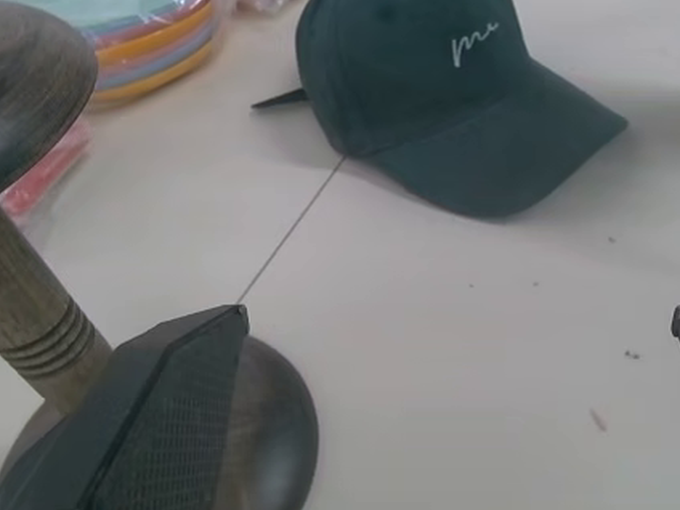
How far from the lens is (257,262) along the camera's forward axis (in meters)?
0.40

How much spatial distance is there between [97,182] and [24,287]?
0.30m

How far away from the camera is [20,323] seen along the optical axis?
0.729ft

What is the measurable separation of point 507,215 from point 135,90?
1.127 ft

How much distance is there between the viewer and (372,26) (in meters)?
0.41

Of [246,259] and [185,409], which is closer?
[185,409]

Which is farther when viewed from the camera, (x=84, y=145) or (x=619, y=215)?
(x=84, y=145)

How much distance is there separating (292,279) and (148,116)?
10.00 inches

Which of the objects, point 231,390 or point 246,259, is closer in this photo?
point 231,390

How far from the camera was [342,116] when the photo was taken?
43.6 centimetres

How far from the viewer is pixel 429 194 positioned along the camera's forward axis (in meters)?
0.40

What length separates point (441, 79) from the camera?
40.7cm

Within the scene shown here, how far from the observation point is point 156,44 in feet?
1.78

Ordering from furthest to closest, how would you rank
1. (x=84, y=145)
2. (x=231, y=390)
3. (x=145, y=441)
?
1. (x=84, y=145)
2. (x=231, y=390)
3. (x=145, y=441)

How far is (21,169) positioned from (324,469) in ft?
0.61

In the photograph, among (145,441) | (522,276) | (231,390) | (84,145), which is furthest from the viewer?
(84,145)

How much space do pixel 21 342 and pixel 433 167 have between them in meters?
0.26

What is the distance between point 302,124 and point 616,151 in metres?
0.23

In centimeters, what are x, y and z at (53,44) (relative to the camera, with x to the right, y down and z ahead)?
(-7.6, -5.6, 17.8)

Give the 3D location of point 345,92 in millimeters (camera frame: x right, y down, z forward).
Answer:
(4, -108, 427)

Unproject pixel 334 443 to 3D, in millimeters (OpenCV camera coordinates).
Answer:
(-2, 88, 298)

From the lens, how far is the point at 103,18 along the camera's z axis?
20.85 inches

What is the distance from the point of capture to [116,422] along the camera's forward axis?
67mm
